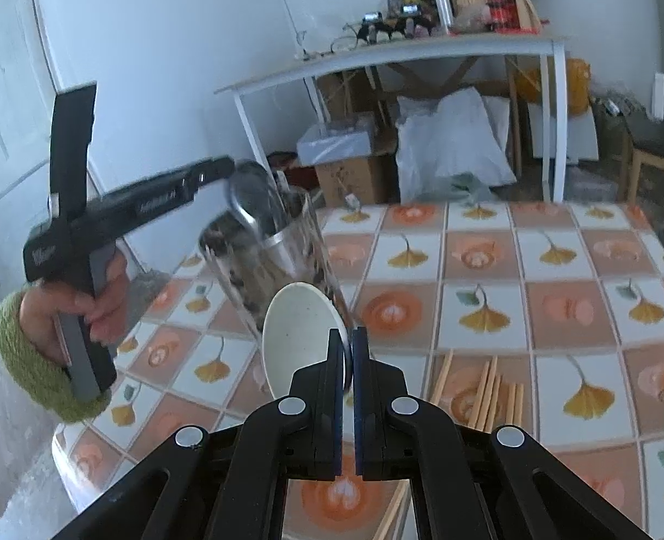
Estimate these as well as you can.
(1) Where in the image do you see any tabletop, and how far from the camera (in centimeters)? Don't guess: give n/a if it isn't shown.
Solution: (590, 282), 29.9 cm
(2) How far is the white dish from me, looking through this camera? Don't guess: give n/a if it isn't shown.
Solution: approximately 14.6 cm
